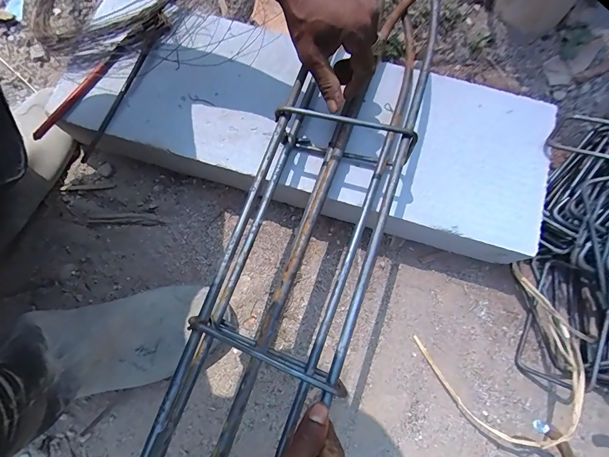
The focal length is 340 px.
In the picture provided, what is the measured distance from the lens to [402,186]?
394mm

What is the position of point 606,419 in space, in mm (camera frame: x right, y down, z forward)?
(358, 226, 400)

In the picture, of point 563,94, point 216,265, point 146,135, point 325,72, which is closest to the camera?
point 325,72

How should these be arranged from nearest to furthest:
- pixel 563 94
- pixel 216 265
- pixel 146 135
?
pixel 146 135, pixel 216 265, pixel 563 94

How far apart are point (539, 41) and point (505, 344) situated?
433 mm

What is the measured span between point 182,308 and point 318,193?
218mm

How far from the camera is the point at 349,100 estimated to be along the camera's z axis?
369mm

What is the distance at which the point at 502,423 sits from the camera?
0.399 metres

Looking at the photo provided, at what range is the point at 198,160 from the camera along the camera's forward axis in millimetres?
395

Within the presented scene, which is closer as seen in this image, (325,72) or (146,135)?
(325,72)

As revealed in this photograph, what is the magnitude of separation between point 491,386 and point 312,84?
1.395 feet

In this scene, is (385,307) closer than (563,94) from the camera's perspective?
Yes

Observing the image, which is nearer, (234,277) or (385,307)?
(234,277)

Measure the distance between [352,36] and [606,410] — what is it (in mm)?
509

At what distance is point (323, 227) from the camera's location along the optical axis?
45.9 cm

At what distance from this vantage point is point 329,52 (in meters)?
0.311

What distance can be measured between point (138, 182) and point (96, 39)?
0.577ft

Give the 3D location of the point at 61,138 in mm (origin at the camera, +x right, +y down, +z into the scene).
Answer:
(-321, -120, 446)

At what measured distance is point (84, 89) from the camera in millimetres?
409

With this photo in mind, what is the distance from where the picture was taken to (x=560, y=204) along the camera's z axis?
1.300 ft

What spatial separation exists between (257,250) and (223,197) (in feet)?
0.283

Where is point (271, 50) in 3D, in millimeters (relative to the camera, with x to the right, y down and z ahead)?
(-42, -226, 428)

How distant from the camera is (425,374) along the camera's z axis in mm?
413
